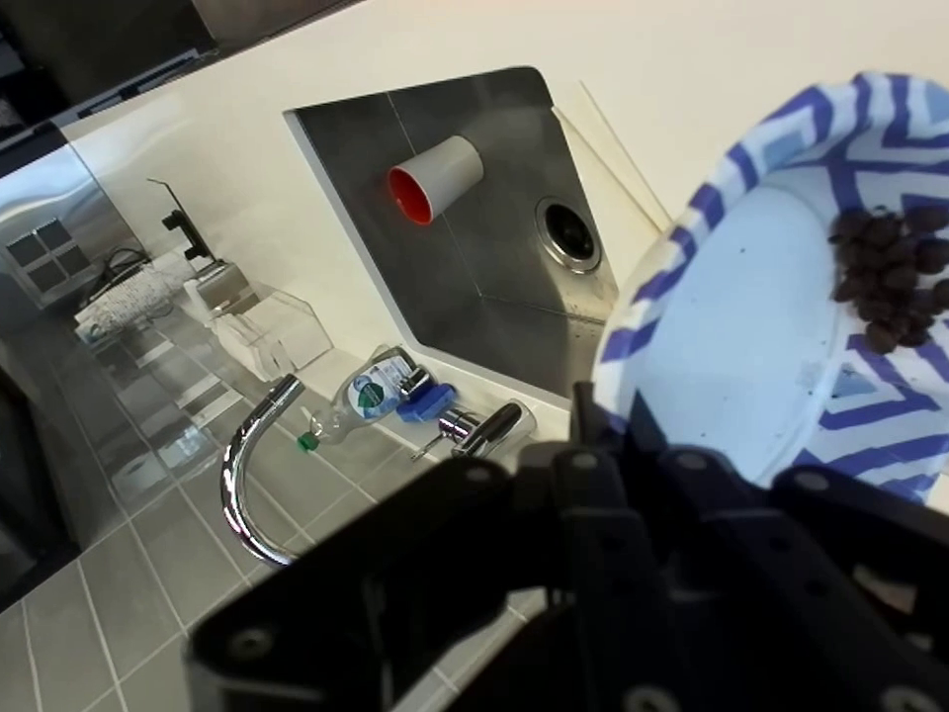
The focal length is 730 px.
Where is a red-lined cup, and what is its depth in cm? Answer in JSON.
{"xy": [442, 171], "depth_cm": 98.4}
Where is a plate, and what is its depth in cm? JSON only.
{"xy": [732, 344], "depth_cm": 18.6}
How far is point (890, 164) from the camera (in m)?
0.163
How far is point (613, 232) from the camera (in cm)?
60.5
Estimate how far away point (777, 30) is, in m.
0.395
